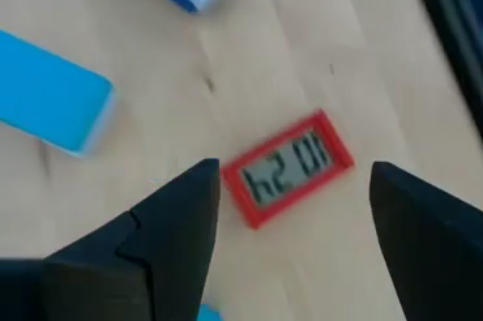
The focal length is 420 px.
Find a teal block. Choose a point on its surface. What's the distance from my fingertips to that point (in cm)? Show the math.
Where the fingertips would meet: at (293, 178), depth: about 11.0 cm
Teal block: at (29, 103), depth: about 17.8 cm
Forward = object depth - fingertip depth = 17.8 - 11.0 = 6.8 cm
Right of the fingertips: about -10.5 cm
Down from the fingertips: about -2.0 cm
Total distance = sqrt(forward^2 + right^2 + down^2) = sqrt(6.8^2 + (-10.5)^2 + (-2.0)^2) = 12.7 cm
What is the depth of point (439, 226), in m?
0.072
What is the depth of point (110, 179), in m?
0.209
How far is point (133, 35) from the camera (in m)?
0.226
